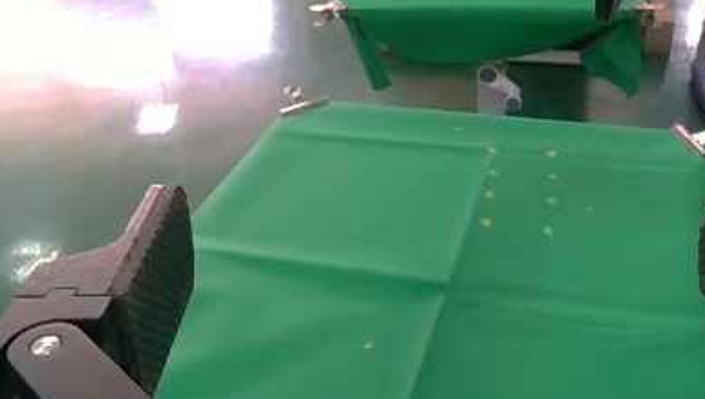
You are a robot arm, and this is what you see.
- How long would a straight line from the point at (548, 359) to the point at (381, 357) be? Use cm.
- 13.4 centimetres
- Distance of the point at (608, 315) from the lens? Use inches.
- 26.6 inches
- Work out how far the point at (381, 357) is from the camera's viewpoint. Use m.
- 0.650 metres
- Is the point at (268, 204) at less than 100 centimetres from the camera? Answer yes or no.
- yes
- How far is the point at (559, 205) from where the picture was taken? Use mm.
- 806 millimetres
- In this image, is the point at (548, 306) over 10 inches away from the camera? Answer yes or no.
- yes
